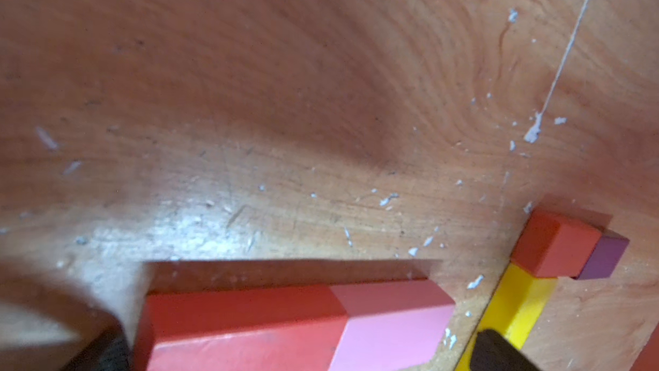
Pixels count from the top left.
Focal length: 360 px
Can you tell me whether the longer red block at <229, 351> or the small red block at <557, 241> is farther from the gripper's fingertips? Return JSON. Answer: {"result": "small red block"}
Quick question: the magenta block at <400, 313> or the long yellow block at <515, 308>, which is farther from the gripper's fingertips? Return JSON. Answer: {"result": "long yellow block"}
